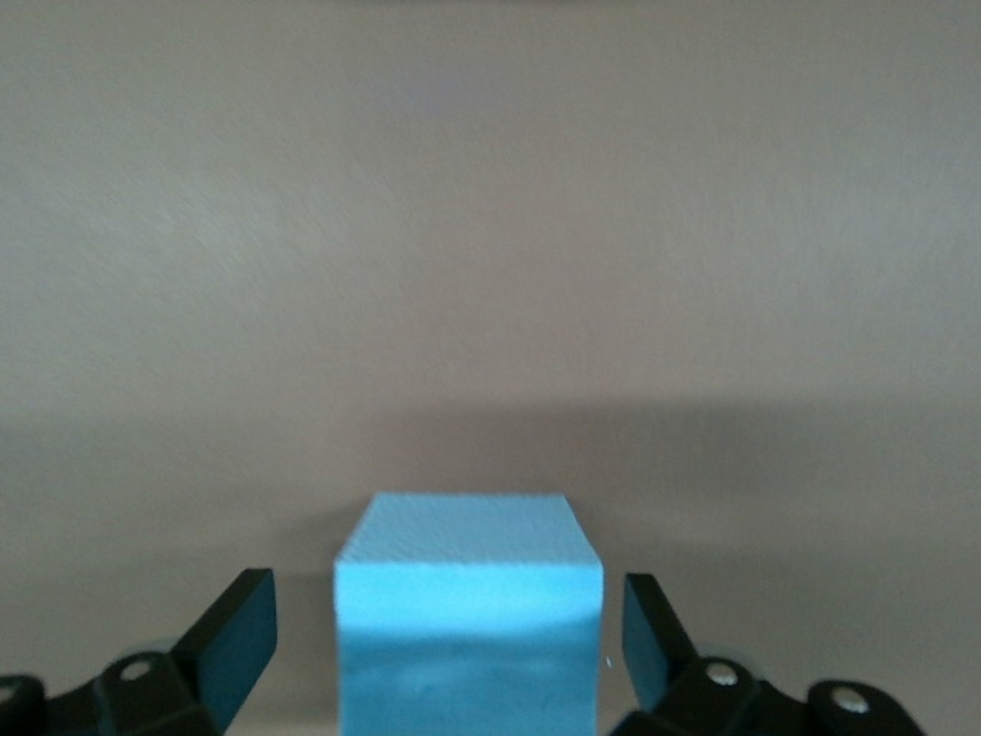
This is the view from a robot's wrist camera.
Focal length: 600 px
[request] gap between jaw tips and the sky-blue block near (465, 614)?
[reply] about 1.4 inches
